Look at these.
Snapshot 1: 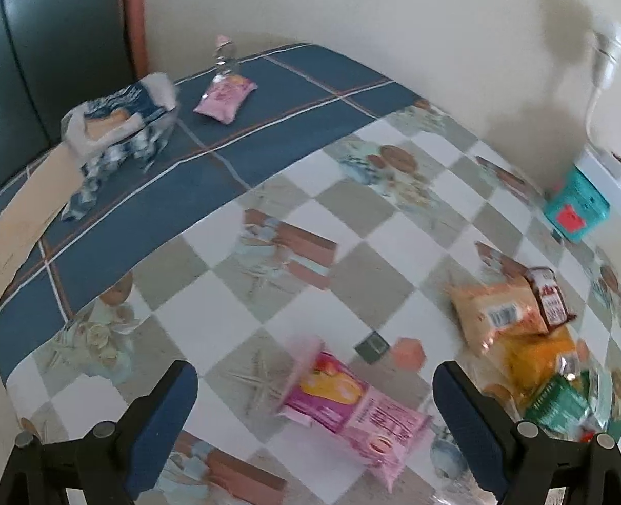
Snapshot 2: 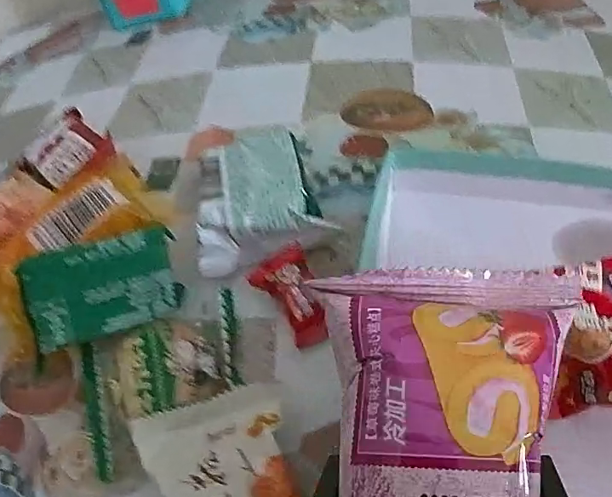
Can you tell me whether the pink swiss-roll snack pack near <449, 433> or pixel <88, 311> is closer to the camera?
the pink swiss-roll snack pack near <449, 433>
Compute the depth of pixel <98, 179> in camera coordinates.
254 mm
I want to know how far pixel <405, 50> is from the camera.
334 mm
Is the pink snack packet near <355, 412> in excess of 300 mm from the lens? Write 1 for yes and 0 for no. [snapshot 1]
0
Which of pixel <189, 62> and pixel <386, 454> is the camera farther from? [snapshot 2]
pixel <189, 62>
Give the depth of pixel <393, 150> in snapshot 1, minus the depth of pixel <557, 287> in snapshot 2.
271 mm
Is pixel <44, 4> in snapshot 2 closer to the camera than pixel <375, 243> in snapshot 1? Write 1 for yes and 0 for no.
0
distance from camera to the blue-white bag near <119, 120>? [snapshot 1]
306 mm
